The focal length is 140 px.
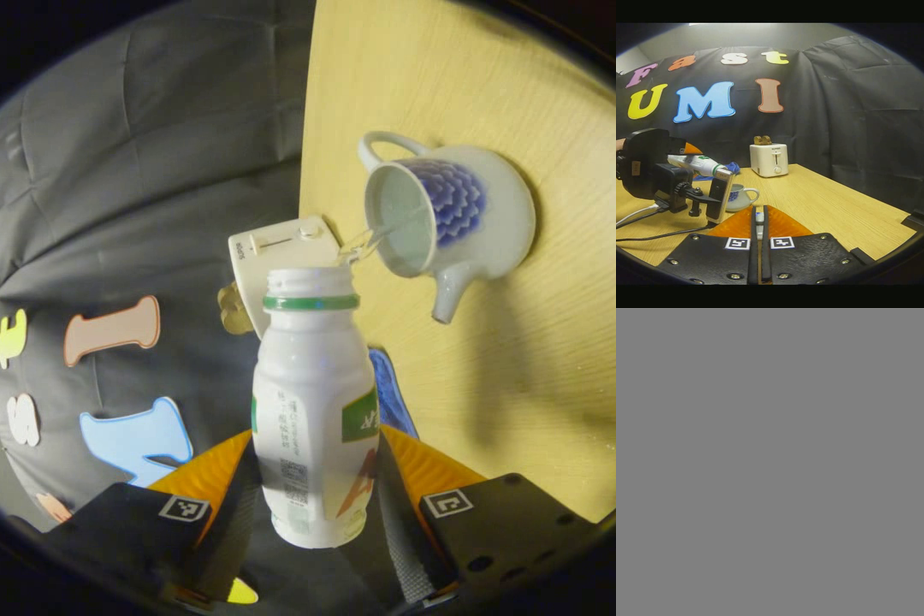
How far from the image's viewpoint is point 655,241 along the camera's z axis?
0.114 meters

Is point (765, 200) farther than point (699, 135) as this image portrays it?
No

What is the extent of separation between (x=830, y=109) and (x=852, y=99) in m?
0.156

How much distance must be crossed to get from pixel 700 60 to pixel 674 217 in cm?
100.9

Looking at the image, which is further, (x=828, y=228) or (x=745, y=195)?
(x=745, y=195)

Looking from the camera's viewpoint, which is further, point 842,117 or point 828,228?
point 842,117

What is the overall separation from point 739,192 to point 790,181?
0.860ft

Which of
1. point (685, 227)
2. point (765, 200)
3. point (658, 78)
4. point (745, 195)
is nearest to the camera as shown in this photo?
point (685, 227)

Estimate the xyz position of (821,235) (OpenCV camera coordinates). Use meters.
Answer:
(0.037, 0.059, 0.069)

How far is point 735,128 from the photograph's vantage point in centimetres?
72.2

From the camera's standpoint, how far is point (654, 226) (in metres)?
0.160

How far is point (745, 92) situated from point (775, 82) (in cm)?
21.4

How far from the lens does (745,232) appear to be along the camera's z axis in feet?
0.267

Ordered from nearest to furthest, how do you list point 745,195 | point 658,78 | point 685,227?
point 685,227 < point 745,195 < point 658,78

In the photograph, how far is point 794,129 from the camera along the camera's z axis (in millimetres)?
820

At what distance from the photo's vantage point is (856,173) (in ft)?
1.921

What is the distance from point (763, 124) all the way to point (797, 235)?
0.735 m

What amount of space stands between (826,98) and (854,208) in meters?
0.690

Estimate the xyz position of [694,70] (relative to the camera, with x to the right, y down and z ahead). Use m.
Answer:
(-0.461, -0.626, 0.618)

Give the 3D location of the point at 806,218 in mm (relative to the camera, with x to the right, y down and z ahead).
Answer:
(77, 143, 234)

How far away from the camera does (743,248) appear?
0.058 m

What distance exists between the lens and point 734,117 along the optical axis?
0.711 metres

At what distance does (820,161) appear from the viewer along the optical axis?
747 mm
